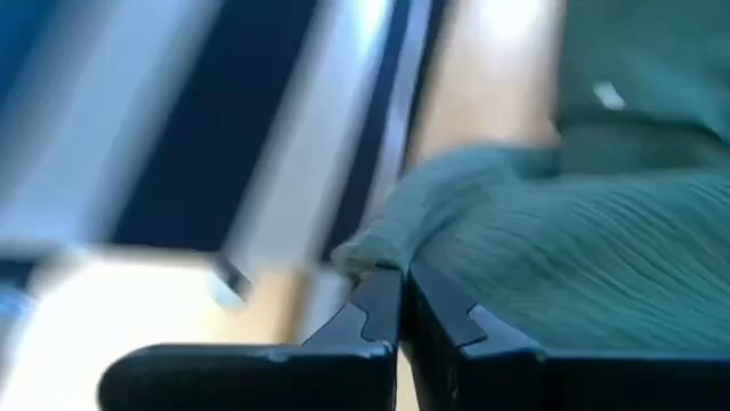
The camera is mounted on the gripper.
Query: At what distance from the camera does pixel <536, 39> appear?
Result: 31.3 centimetres
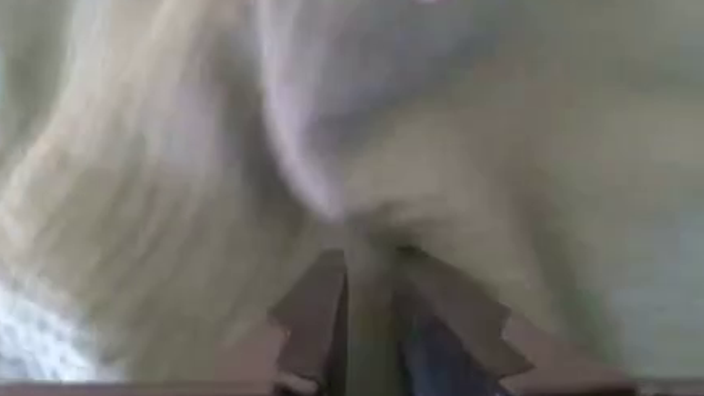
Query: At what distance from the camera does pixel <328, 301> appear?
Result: 7.8 centimetres
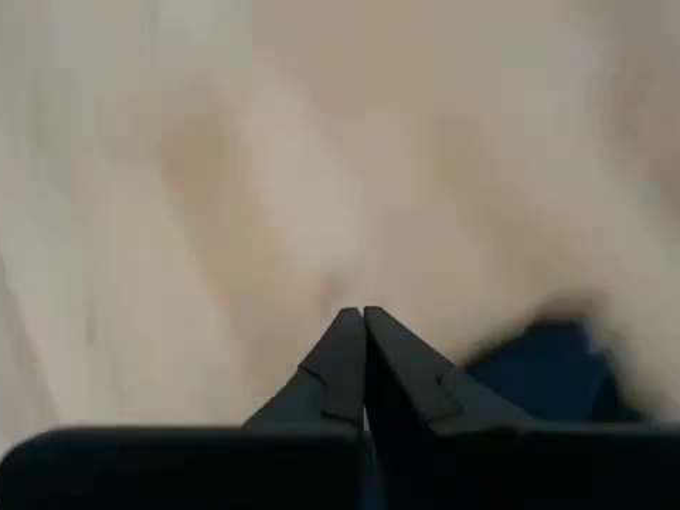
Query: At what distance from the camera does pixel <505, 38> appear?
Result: 29.1 centimetres
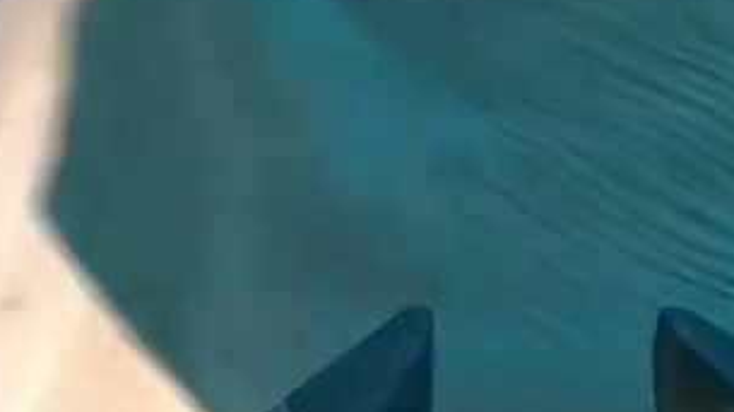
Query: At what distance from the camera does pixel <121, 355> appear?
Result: 27.7 centimetres
